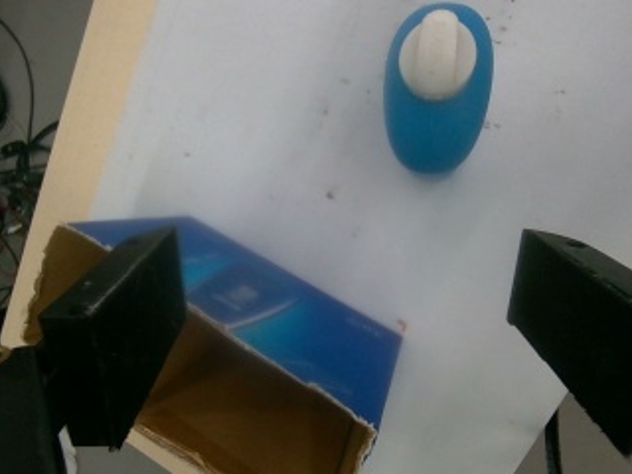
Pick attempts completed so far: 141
(1) What's the distance to the spot at pixel 172,447 from the camera position?
Solution: 0.284 m
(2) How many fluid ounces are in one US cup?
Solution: 8 fluid ounces
(3) Need depth of the point at 439,83 from the camera.
Solution: 0.187 m
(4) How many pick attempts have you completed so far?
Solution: 141 pick attempts
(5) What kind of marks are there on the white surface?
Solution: It has small dark specks and smudges scattered across it.
(6) How do the spot at pixel 97,99 and the box at 281,326 compare, which is closer to the camera?
Solution: the box at 281,326
(7) Between the box at 281,326 and the point at 439,83, how far is it?
Solution: 0.187 m
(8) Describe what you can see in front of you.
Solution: A white, slightly dirty surface with a pale wooden edge holds an open cardboard box with a blue printed side and a rounded blue object with a white knob-like top. Two black gripper fingers reach in from the left and right, and some dark cables lie beyond the edge of the surface at the left.
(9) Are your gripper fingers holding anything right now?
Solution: No, they're empty.
